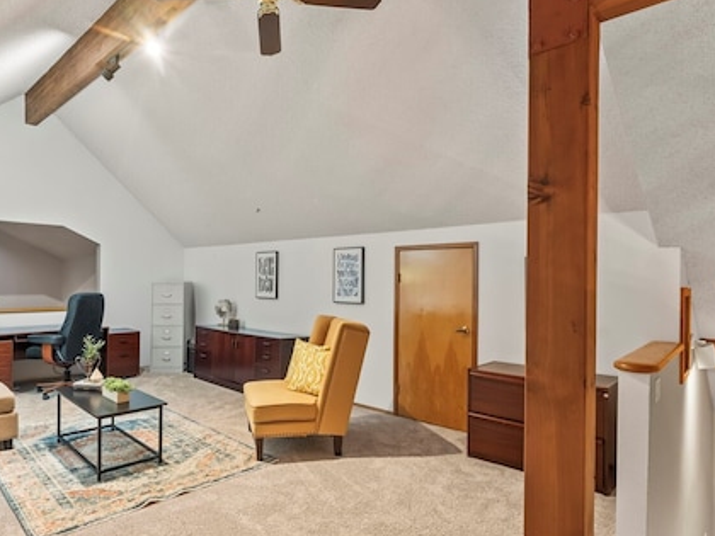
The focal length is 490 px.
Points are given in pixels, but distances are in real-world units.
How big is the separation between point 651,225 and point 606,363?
1074 millimetres

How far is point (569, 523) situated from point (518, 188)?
2.71 meters

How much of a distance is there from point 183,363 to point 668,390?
18.6 ft

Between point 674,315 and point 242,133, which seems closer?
point 674,315

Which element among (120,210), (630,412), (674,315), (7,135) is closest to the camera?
(630,412)

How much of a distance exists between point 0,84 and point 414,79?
368cm

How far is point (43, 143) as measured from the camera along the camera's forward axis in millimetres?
5719

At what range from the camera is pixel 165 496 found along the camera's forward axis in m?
2.81

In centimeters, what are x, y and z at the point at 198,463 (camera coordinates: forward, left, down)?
(332, 113, 138)

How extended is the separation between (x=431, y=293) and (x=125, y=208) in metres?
4.47

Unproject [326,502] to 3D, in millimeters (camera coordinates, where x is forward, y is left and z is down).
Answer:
(2881, 199, 1400)

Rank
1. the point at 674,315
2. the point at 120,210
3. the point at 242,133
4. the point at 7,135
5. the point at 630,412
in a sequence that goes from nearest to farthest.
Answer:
the point at 630,412
the point at 674,315
the point at 242,133
the point at 7,135
the point at 120,210

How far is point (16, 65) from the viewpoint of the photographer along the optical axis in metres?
3.66

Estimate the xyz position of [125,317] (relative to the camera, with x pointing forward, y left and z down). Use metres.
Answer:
(6.54, 3.28, 0.69)

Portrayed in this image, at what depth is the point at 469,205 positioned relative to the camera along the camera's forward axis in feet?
13.6

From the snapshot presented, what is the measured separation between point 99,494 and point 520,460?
2.78 m

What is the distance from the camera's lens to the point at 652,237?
11.1 ft

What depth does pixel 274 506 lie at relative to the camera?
9.16ft

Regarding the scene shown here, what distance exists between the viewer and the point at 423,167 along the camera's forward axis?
3.87 metres

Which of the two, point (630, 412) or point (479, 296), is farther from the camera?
point (479, 296)

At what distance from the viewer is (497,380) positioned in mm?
3679

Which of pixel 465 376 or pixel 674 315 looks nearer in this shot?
pixel 674 315

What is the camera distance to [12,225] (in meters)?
6.62
